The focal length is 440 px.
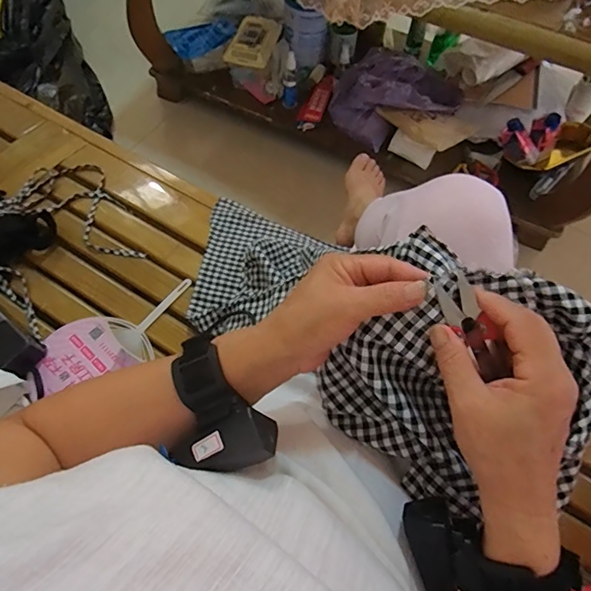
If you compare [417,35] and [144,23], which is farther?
[417,35]

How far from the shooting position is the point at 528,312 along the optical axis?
263mm

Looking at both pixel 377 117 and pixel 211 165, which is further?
pixel 211 165

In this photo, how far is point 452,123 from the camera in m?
1.07

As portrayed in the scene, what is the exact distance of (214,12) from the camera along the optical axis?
1.26m

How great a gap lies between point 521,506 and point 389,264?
0.16 m

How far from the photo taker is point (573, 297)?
297 mm

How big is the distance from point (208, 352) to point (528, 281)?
22.4cm

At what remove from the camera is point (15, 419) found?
0.32 m

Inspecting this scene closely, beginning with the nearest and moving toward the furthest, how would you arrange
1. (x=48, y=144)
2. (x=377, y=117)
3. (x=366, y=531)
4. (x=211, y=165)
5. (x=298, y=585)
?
(x=298, y=585), (x=366, y=531), (x=48, y=144), (x=377, y=117), (x=211, y=165)

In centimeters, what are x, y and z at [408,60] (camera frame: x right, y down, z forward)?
(28.4, -59.1, 110.7)

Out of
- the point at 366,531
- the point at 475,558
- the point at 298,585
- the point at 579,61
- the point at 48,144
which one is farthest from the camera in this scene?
the point at 48,144

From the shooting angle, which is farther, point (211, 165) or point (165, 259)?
point (211, 165)

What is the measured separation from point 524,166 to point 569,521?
2.509 feet

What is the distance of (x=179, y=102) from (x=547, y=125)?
92.7 centimetres

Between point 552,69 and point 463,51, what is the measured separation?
278 millimetres

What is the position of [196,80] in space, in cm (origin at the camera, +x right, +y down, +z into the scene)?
(-26.9, -58.6, 120.1)

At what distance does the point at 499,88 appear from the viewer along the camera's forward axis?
3.634 feet

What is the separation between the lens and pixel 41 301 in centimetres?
66.9

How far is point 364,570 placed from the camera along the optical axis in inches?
10.61

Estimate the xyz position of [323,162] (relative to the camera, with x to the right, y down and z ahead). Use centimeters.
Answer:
(6.8, -32.7, 107.8)

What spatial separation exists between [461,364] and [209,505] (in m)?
0.17

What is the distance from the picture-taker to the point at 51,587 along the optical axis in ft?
0.60
